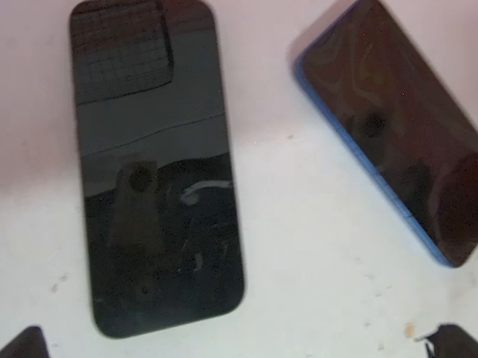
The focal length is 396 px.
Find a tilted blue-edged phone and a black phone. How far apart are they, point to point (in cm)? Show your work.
Tilted blue-edged phone: pixel (404, 128), depth ~ 23.1 cm
Black phone: pixel (158, 166), depth ~ 19.2 cm
Gap across the image ~ 13.6 cm
Depth gap = 23.1 - 19.2 = 3.9 cm
Straight-line distance = sqrt(gap across the image**2 + depth gap**2) = sqrt(13.6**2 + 3.9**2) = 14.1 cm
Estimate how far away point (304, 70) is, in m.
0.220
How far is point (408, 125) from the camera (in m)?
0.232
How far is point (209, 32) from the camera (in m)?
0.208
